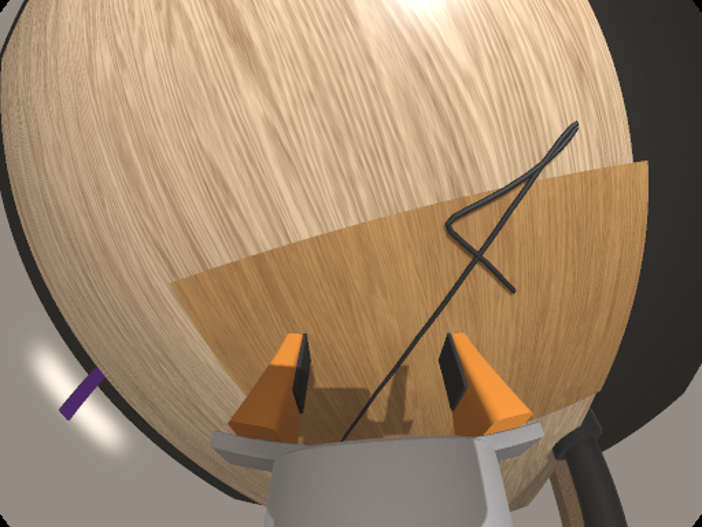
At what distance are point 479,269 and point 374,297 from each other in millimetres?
71

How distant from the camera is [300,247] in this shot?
0.17 metres

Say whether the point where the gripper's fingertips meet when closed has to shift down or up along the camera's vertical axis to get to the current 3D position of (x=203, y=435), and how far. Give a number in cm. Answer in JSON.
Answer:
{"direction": "down", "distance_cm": 23.7}

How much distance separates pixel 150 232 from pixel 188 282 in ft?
0.17

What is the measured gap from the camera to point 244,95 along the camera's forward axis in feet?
0.42

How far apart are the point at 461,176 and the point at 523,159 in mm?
42

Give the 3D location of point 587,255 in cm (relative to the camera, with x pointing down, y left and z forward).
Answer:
(-0.6, -17.5, 14.4)

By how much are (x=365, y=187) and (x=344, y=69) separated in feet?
0.23

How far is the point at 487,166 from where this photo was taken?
0.13 metres

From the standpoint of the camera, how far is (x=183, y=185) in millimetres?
154

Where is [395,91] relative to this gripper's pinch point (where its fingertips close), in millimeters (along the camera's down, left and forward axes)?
(-127, -13, 14)

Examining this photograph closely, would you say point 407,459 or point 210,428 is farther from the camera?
point 210,428

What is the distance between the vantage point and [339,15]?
0.10 m

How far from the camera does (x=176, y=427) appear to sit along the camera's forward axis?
0.33 metres

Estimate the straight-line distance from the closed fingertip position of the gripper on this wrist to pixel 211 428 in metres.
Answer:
0.35

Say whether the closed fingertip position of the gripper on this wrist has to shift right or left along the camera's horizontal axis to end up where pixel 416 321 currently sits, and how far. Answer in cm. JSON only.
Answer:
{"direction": "right", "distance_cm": 3.4}

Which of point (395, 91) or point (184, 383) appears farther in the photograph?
point (184, 383)

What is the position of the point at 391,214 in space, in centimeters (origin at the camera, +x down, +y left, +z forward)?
(-2.8, -2.3, 15.1)

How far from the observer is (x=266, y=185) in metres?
0.15

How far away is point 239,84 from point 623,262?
0.31m

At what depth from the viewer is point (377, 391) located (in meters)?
0.21

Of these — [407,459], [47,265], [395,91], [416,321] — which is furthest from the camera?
[47,265]

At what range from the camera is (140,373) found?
0.27 meters

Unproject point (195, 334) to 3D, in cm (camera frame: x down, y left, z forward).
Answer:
(6.5, 14.3, 21.2)

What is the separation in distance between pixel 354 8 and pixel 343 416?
0.32m

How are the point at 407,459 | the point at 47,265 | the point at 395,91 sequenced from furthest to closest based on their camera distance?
1. the point at 47,265
2. the point at 395,91
3. the point at 407,459
